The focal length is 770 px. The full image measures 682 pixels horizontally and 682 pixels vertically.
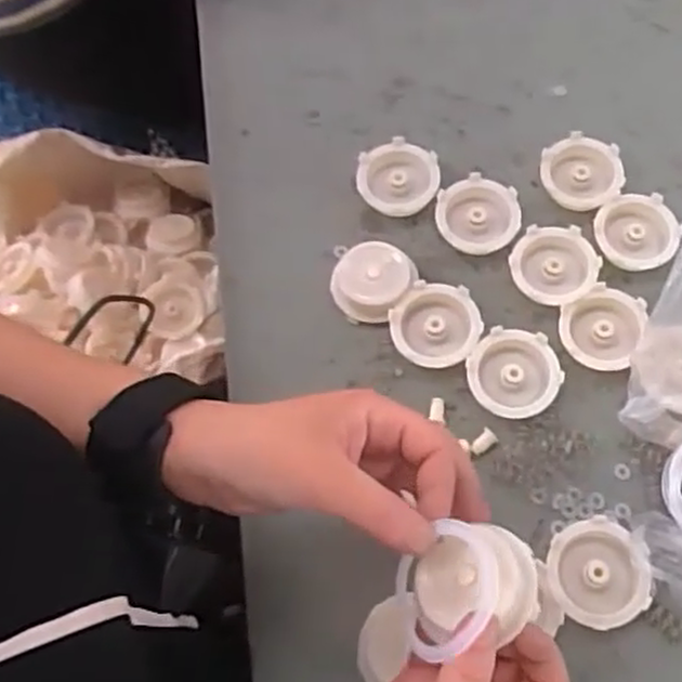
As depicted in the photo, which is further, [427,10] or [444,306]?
[427,10]

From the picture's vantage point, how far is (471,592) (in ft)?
1.04

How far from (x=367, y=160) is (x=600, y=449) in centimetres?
24.2

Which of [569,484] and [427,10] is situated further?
[427,10]

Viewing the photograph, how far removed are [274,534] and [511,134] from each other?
1.032 ft

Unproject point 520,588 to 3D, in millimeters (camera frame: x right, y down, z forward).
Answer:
(75, 103, 315)

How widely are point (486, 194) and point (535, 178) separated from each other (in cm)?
4.2

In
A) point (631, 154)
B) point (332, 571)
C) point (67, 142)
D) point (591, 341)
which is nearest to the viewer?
point (332, 571)

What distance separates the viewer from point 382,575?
412 millimetres

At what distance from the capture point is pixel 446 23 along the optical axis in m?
0.58

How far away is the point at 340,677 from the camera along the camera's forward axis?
1.320 feet

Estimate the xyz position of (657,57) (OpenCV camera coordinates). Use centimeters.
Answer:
(23.9, -21.4, 54.9)

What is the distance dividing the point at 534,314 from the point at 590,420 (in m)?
0.08

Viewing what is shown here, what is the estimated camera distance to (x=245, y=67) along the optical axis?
0.56 metres

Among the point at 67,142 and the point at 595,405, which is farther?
the point at 67,142

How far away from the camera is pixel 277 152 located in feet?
1.79

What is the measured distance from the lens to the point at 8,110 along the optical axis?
873 millimetres

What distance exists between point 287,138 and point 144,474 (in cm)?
29.2

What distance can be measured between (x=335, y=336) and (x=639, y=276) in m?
0.20

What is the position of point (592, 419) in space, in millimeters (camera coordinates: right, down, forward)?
(151, 47, 447)

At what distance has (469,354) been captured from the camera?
0.45 meters

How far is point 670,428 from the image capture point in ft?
1.39

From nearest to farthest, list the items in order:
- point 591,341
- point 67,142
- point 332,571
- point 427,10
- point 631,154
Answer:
point 332,571
point 591,341
point 631,154
point 427,10
point 67,142
